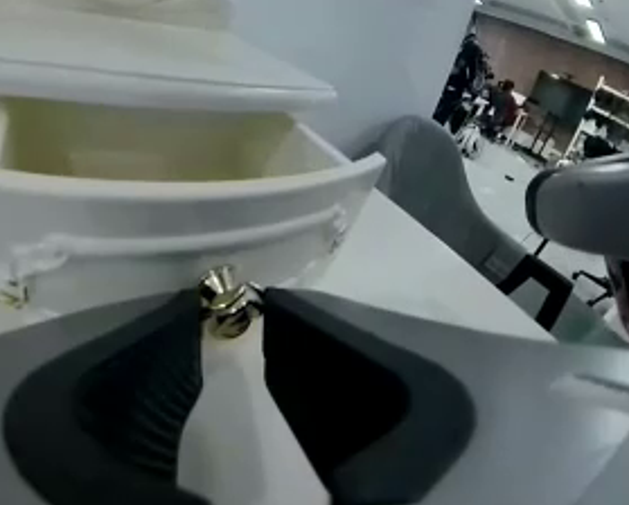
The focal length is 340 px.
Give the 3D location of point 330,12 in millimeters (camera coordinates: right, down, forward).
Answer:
(28, -251, 305)

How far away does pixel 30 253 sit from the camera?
3.34 inches

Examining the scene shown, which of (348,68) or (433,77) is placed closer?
(348,68)

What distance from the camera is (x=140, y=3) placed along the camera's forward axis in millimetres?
165

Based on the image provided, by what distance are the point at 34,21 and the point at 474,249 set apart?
734mm

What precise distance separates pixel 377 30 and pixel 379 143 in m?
0.149

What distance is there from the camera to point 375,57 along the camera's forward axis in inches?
15.48

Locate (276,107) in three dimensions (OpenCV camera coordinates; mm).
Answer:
(-16, -66, 146)

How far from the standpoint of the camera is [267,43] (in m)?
0.285

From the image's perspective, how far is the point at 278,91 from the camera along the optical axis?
14.3 centimetres

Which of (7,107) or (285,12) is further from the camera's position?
(285,12)

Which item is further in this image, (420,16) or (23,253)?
(420,16)

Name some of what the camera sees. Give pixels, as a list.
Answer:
- small gold knob [226, 294]

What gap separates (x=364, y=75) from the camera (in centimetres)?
40.3

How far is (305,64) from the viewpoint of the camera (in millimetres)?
333

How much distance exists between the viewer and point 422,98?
524 mm

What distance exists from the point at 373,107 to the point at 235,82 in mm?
373
